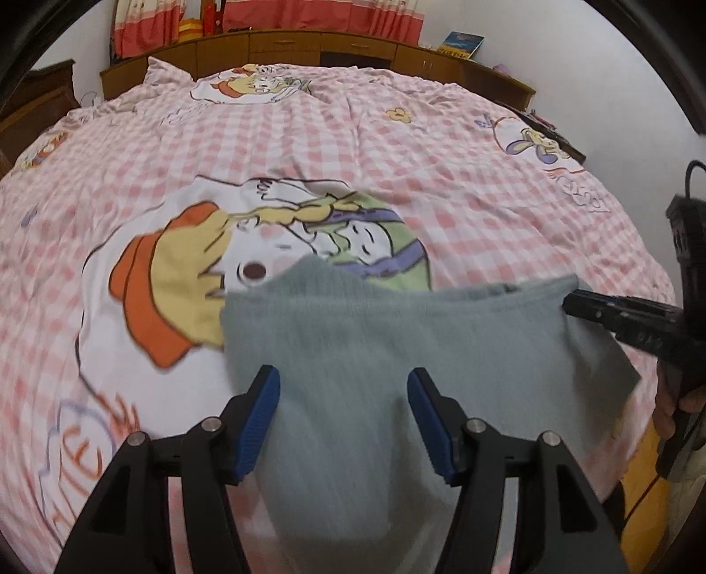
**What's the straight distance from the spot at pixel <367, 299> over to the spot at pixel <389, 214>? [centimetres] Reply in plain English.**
The vector from the spot at pixel <367, 299> to the spot at pixel <389, 214> has a length of 11.0 cm.

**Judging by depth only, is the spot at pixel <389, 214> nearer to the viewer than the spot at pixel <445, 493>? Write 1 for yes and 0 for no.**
0

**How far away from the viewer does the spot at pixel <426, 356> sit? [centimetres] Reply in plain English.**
The spot at pixel <426, 356> appears at a camera distance of 15.3 cm.

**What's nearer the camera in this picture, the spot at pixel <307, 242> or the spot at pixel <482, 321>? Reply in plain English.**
In the comparison between the spot at pixel <307, 242> and the spot at pixel <482, 321>, the closer to the camera is the spot at pixel <482, 321>.

